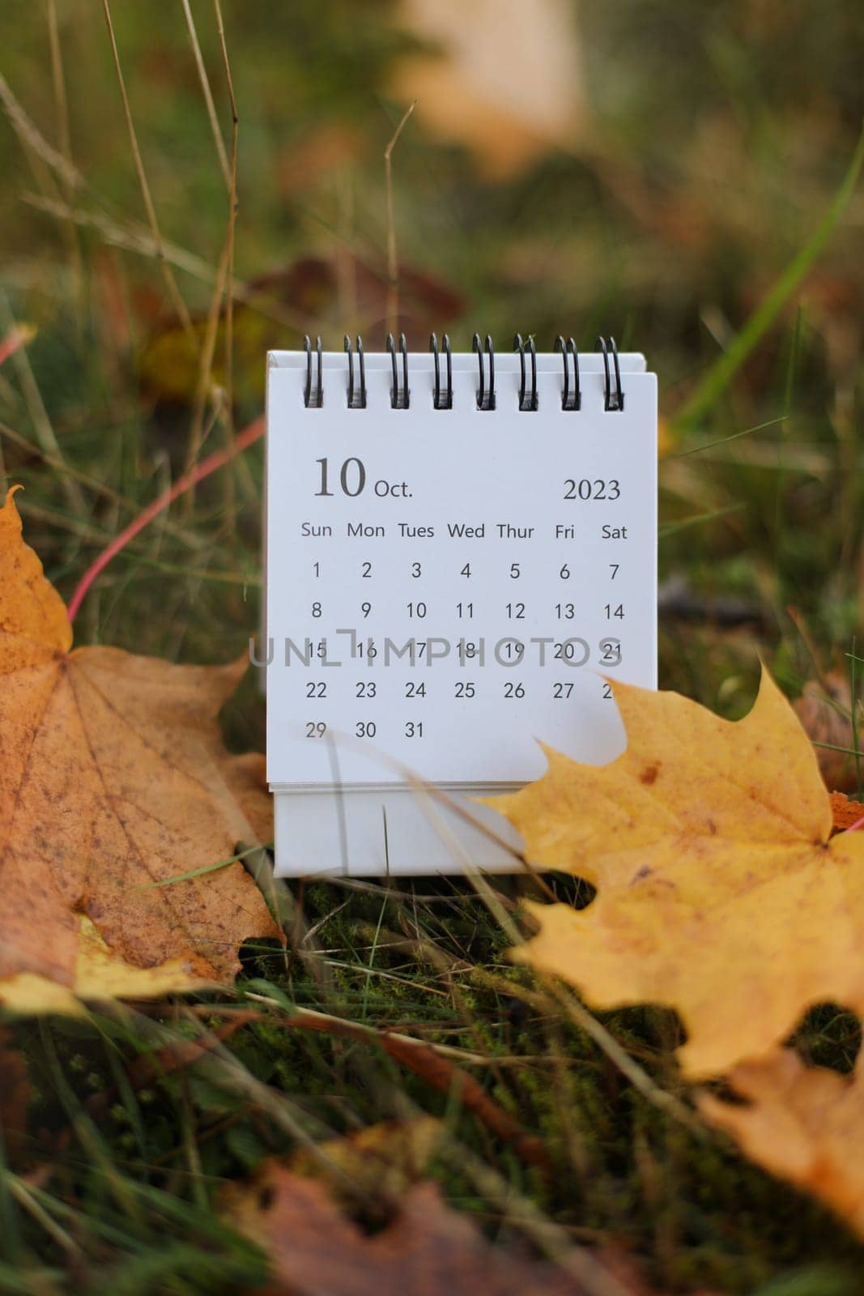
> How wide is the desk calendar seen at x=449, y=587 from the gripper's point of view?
75 millimeters.
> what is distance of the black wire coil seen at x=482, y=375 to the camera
228 millimeters.
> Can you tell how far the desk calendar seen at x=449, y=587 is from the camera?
229 millimeters.
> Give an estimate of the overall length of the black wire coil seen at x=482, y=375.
58 millimeters.
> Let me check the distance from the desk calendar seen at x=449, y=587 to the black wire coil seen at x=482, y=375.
40 millimeters.
